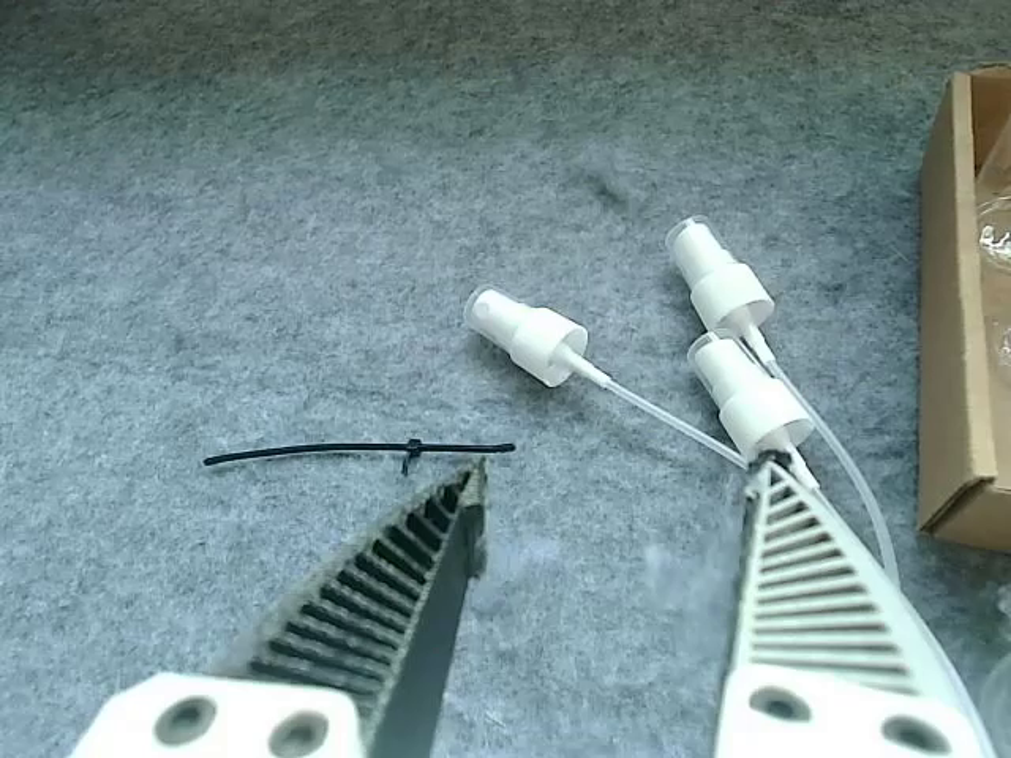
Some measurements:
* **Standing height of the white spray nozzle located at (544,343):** 22 mm
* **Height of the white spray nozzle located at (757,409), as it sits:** 21 mm
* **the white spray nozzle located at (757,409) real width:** 18 mm
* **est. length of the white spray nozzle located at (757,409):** 44 mm
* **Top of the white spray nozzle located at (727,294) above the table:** 21 mm
